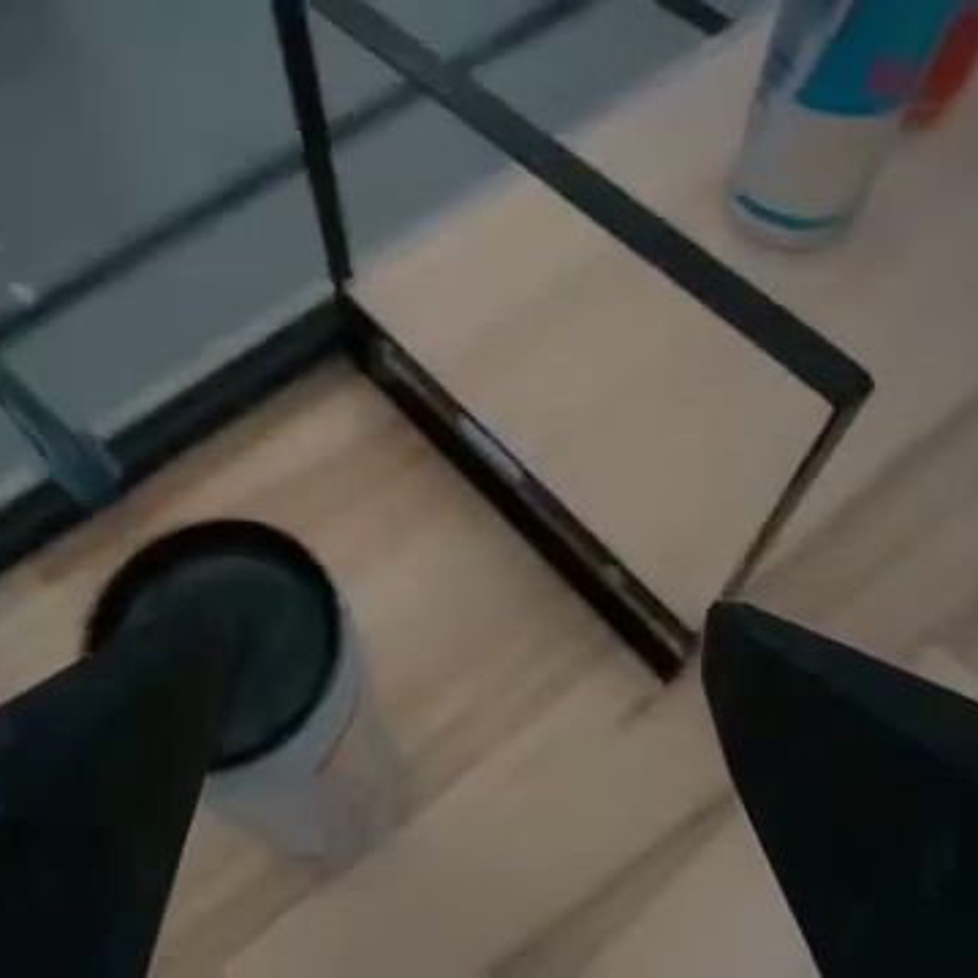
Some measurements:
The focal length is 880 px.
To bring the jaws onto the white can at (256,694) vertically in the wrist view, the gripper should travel 3.9 cm down.
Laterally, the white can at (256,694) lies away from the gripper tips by 3.9 cm to the left.
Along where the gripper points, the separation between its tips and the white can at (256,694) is 5.1 cm.
